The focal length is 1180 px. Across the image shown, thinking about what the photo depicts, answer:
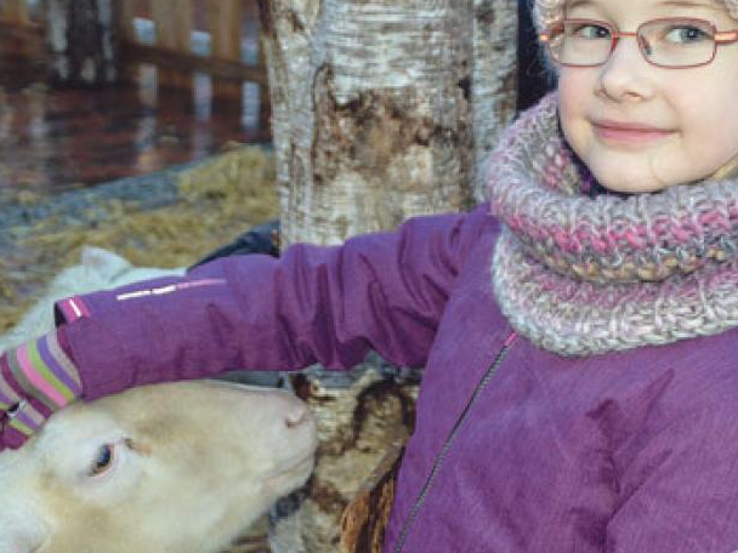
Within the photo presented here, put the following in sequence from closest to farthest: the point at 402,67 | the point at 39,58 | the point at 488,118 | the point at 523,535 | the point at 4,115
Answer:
the point at 523,535 < the point at 402,67 < the point at 488,118 < the point at 4,115 < the point at 39,58

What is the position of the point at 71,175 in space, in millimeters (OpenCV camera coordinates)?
(-1753, -596, 6933)

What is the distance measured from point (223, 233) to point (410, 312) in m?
3.74

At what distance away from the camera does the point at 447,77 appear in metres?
2.31

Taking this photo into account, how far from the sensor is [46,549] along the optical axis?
2.28 m

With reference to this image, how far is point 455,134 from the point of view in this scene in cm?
237

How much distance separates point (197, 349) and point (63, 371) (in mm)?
213

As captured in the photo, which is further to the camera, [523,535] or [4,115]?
[4,115]

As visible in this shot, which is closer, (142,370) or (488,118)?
(142,370)

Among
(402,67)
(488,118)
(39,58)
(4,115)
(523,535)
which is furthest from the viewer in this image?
(39,58)

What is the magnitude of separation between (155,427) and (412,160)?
0.72 metres

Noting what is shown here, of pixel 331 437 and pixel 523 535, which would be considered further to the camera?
pixel 331 437

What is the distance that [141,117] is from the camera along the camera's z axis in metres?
8.19

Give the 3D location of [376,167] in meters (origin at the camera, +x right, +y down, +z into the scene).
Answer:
(0.02, -0.21, 2.33)

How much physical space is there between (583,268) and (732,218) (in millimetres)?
187

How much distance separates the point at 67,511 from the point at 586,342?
4.05ft

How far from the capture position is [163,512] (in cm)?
234

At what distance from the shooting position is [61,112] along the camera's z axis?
8.26 metres

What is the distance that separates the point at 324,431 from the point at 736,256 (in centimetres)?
134

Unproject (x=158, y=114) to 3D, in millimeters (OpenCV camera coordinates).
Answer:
(-1472, -1133, 8241)

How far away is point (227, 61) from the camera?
28.3ft

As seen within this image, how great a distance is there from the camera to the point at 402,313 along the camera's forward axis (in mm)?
1978

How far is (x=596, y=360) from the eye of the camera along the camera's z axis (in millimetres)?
1472
